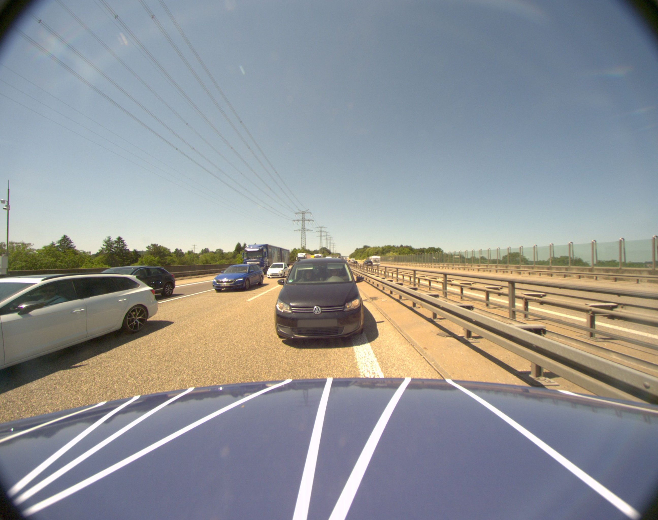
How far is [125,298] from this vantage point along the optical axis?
17.1ft

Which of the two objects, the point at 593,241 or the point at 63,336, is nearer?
the point at 63,336

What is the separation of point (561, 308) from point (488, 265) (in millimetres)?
35831

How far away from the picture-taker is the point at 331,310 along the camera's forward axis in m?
3.96

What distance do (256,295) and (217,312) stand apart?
3665mm

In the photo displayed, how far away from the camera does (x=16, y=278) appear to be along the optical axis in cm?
1233

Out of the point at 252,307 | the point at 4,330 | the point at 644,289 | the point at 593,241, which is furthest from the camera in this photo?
the point at 593,241

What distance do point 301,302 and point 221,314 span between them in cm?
455

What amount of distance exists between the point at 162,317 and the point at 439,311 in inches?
318

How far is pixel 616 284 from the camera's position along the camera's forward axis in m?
17.9

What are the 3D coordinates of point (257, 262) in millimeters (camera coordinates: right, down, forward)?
(-8894, -38, 28276)

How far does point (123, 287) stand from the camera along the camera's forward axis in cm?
532

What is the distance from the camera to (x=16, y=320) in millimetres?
3257

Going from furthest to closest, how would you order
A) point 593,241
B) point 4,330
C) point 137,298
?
point 593,241 → point 137,298 → point 4,330

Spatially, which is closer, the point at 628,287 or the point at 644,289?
the point at 644,289

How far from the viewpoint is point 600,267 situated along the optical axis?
67.9 ft

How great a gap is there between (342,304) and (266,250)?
88.8 ft

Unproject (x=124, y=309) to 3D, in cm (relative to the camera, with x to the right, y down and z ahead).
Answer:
(-449, 102, 504)

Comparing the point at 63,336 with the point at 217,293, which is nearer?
the point at 63,336

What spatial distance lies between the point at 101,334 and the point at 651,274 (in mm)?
30976

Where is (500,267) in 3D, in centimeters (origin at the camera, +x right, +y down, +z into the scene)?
(2410, 73, 3273)

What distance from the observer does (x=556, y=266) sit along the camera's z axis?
25.0 metres

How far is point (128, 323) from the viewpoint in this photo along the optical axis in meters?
5.12
